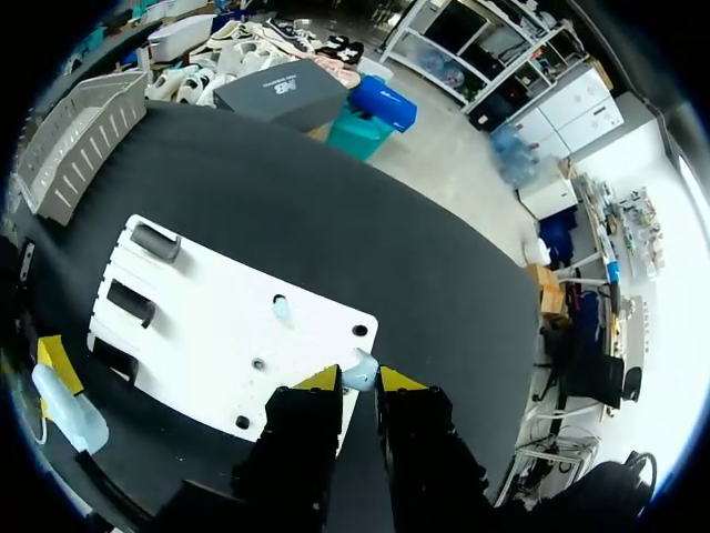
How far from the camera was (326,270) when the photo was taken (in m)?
0.236

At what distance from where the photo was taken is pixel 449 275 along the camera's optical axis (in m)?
0.300

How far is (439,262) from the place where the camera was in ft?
0.976

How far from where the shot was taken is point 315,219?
24.4cm

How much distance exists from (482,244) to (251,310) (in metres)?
0.346

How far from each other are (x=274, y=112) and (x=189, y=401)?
0.550 m

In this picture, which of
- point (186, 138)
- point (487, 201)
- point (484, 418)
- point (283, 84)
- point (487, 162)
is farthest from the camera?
point (487, 162)

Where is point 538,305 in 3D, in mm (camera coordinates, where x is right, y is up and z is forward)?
(386, -58, 396)

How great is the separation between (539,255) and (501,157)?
126.3cm

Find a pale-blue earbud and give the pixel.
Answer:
[357,370]

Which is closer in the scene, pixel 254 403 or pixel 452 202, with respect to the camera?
pixel 254 403

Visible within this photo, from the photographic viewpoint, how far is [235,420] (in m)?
0.162

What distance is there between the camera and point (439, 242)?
1.004 feet

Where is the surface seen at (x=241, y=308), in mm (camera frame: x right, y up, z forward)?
(-106, -26, 189)

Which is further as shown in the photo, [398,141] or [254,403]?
[398,141]

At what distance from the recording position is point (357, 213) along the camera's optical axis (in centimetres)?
26.5

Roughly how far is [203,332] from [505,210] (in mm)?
2342

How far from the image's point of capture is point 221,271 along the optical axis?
0.616 feet
